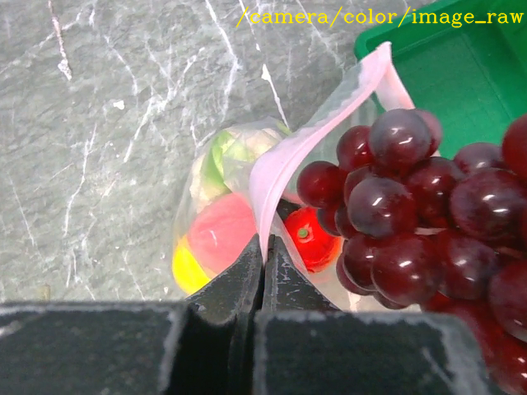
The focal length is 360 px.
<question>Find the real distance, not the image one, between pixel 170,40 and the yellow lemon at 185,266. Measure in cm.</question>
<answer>28.3 cm</answer>
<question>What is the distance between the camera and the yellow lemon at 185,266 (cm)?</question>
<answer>32.9 cm</answer>
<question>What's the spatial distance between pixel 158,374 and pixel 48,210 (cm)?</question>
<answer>44.0 cm</answer>
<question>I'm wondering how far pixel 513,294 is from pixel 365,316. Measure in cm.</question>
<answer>7.6 cm</answer>
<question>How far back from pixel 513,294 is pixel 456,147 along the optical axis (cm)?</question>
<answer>34.9 cm</answer>
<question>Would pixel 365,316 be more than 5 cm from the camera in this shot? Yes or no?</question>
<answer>no</answer>
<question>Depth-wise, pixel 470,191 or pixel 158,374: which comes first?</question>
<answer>pixel 158,374</answer>
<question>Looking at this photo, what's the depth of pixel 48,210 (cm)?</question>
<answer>40.7 cm</answer>
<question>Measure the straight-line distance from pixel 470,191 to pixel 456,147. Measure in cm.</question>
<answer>39.0 cm</answer>
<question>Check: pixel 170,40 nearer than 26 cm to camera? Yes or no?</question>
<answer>no</answer>
